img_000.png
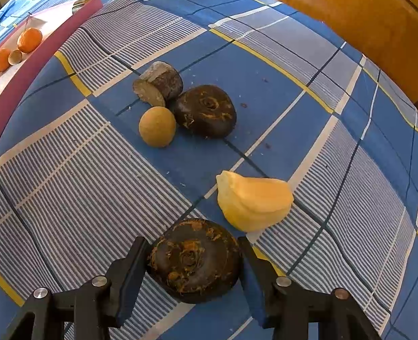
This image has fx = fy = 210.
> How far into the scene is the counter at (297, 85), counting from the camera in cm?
18.2 cm
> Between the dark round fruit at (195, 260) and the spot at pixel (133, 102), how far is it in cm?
13.1 cm
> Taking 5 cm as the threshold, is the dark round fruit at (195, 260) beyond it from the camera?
Yes
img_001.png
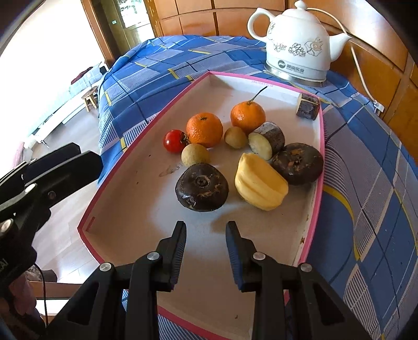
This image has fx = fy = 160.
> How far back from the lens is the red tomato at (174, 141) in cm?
16.2 cm
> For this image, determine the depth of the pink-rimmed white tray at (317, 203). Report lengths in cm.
10.2 cm
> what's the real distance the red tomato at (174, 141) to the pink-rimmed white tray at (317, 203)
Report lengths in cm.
14.7 cm
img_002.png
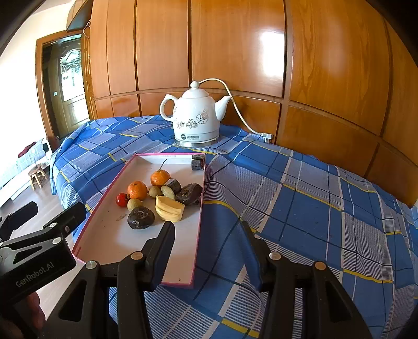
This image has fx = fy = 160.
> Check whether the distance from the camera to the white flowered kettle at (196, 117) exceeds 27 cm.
Yes
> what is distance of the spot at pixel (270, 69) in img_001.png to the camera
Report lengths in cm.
26.3 cm
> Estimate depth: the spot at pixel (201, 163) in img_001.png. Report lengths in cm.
14.2 cm
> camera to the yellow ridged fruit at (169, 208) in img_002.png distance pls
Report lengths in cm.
23.9 cm
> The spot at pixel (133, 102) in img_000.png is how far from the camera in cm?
15.6 cm
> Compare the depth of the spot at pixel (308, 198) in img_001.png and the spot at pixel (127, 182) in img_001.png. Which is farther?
The spot at pixel (127, 182) in img_001.png
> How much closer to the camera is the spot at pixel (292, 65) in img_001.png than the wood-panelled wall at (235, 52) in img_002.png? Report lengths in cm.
19.8 cm
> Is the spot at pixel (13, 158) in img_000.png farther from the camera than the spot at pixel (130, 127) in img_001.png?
No
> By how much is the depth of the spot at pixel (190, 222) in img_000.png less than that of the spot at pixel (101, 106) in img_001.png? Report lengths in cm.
23.3 cm
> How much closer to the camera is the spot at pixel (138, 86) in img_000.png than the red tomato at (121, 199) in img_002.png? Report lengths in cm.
12.3 cm
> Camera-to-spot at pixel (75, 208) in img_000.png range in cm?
11.9 cm
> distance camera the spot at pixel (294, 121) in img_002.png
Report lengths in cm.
44.7 cm
